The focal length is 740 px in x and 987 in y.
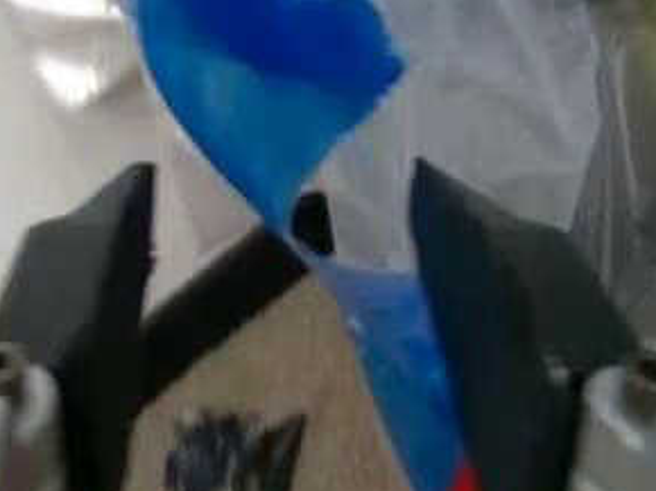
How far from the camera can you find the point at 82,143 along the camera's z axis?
474 millimetres

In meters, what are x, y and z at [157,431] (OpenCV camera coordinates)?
(-0.125, 0.102, 0.527)

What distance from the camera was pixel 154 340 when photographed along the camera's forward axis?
0.541m

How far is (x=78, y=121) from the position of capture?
18.44 inches

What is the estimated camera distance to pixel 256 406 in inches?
20.47

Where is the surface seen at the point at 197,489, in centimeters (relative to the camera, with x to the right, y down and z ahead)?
(-8.7, 12.2, 48.1)

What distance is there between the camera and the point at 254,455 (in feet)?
1.593

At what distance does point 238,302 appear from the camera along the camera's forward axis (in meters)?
0.571

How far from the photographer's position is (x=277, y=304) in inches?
23.08

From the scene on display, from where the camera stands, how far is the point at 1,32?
42.8 centimetres

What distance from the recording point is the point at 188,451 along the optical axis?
505 mm
